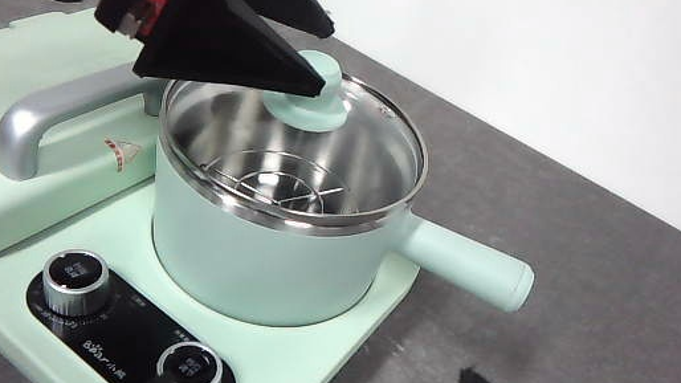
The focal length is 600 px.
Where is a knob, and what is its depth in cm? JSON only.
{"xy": [74, 276], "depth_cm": 32.3}
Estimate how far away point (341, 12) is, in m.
0.78
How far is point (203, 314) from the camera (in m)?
0.35
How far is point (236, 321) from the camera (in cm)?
35.4
